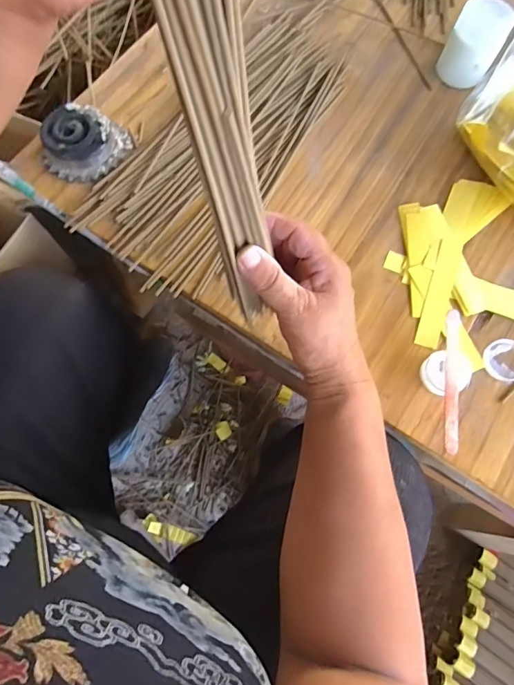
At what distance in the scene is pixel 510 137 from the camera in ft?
1.385

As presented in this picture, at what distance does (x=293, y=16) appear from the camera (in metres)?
0.521

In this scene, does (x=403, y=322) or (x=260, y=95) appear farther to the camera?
(x=260, y=95)

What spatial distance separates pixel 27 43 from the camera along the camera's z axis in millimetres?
146

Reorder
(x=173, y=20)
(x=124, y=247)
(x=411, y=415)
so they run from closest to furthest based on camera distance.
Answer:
(x=173, y=20), (x=411, y=415), (x=124, y=247)

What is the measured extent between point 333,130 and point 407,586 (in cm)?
43.3

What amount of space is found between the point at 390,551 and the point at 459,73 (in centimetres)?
49.9

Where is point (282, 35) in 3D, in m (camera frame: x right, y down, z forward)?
(0.030, -0.364, 0.505)

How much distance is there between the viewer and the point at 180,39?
159mm

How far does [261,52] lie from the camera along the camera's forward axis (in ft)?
1.607

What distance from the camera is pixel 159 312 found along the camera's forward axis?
861mm

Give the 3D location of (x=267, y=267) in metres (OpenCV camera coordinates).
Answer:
(0.006, -0.047, 0.268)

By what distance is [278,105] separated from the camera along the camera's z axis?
47.3 centimetres

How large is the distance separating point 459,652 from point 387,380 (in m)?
0.438

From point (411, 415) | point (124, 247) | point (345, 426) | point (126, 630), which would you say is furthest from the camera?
point (124, 247)

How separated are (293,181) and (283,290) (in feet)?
0.752

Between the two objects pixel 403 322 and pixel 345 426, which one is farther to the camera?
pixel 403 322

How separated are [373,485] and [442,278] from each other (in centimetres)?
23.3

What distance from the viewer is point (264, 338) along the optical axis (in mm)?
399

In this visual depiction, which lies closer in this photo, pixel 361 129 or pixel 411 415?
pixel 411 415

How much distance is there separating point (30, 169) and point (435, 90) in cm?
46.3

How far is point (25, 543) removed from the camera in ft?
0.711

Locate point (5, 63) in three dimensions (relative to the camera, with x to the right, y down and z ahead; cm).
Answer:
(-8.8, -9.8, 14.7)
